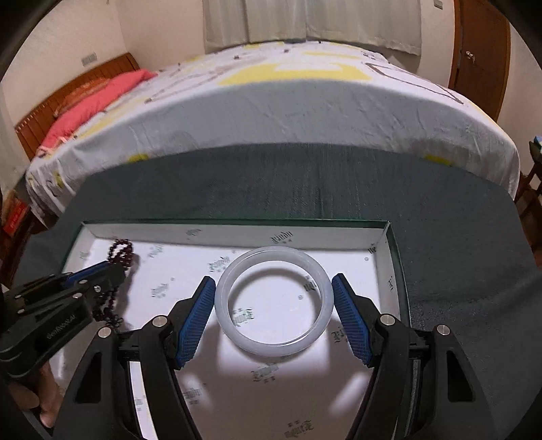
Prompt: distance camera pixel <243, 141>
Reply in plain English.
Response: The camera is separated from pixel <243, 141> by 11.9in.

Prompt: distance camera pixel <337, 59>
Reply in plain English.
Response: The camera is separated from pixel <337, 59> by 15.3in.

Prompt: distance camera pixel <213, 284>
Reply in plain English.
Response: The camera is separated from pixel <213, 284> by 4.5in.

